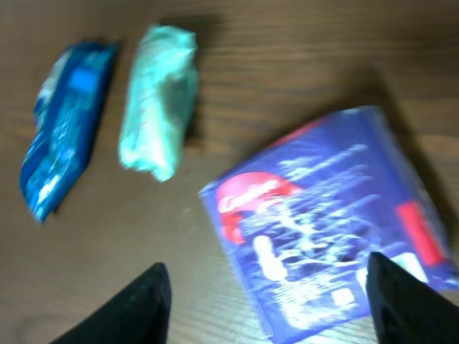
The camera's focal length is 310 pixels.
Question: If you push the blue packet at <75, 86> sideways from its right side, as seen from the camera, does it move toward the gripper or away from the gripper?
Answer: away from the gripper

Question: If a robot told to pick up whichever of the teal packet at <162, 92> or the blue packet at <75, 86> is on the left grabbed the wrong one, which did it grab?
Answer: the teal packet

